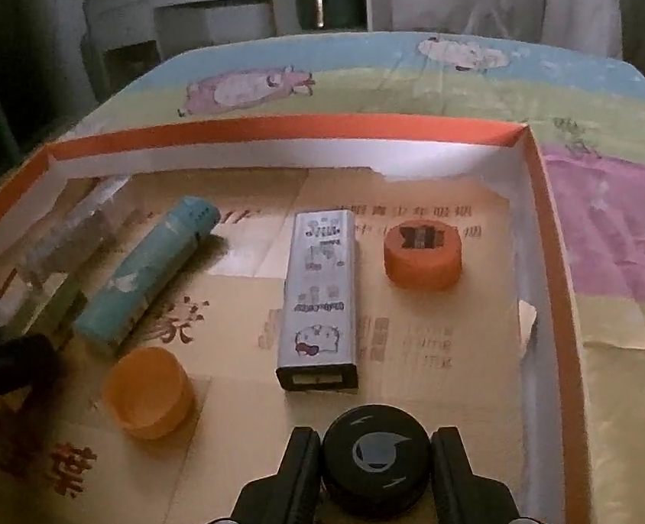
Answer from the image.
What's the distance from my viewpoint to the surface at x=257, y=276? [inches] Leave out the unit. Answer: 7.5
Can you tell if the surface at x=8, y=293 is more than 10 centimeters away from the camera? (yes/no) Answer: yes
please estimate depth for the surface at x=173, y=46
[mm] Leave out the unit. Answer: 1731
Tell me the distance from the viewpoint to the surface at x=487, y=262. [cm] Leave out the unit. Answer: 17.9
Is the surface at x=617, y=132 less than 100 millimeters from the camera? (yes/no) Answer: no
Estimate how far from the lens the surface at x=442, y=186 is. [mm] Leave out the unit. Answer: 222
